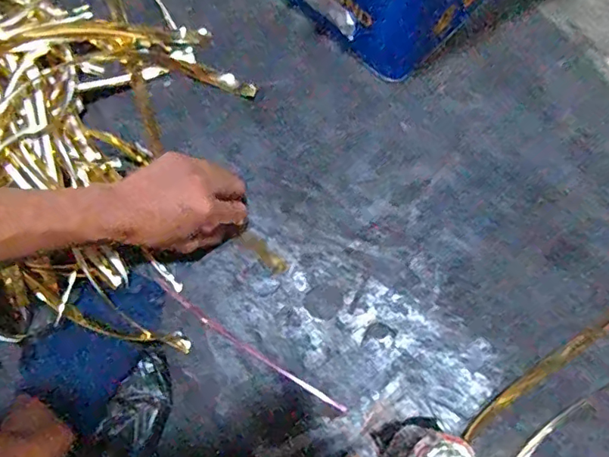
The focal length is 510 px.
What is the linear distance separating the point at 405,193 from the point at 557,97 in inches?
8.08

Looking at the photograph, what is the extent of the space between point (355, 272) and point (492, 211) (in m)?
0.165

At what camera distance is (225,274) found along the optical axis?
0.539 metres

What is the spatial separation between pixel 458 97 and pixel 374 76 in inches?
3.91

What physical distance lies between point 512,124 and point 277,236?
0.967ft

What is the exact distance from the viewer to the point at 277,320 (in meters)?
0.532

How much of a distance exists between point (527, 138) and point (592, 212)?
0.105m

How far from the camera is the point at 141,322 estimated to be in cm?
51.7

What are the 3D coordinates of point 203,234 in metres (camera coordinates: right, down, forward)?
(-0.097, 0.006, 0.489)

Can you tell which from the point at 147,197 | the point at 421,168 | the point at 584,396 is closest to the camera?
the point at 147,197

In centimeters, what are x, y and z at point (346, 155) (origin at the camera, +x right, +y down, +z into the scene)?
(4.8, -8.2, 58.0)

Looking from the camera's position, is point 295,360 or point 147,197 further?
point 295,360

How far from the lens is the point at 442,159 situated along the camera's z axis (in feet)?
1.905

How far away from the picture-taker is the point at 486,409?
0.503 metres

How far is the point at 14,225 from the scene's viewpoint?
0.389m

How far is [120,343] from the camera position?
508mm

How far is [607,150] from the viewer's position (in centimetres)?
56.0

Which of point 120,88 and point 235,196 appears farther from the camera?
point 120,88

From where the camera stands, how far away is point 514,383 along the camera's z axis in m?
0.506

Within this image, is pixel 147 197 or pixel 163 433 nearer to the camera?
pixel 147 197

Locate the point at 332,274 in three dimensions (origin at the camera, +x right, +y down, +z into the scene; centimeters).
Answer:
(2.9, 4.8, 53.9)

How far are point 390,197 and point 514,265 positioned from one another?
14.7cm

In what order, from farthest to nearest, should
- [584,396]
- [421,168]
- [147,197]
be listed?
1. [421,168]
2. [584,396]
3. [147,197]
